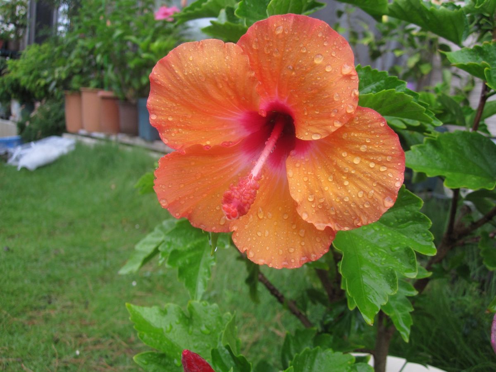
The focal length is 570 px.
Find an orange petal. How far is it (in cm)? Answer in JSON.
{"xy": [303, 72], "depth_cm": 30.2}
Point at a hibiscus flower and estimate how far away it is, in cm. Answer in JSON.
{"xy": [273, 139], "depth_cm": 32.0}
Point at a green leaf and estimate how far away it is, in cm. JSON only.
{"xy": [383, 253], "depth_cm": 32.7}
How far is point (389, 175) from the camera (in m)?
0.30
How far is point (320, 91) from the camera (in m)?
0.30
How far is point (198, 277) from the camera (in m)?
0.36
